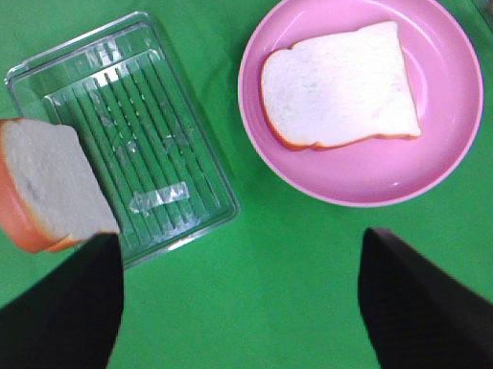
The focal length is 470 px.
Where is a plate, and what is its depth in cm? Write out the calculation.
Position in the image: (371, 172)
Edge pixels: (238, 91), (481, 91)
Apparent size = 481 - 238 = 243 px
Physical size: about 21.0 cm
Distance = focal length * physical size / apparent size = 470 * 21.0 / 243 = 40.6 cm
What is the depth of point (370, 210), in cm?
42.9
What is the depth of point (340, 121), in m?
0.415
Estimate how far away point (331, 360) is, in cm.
41.2
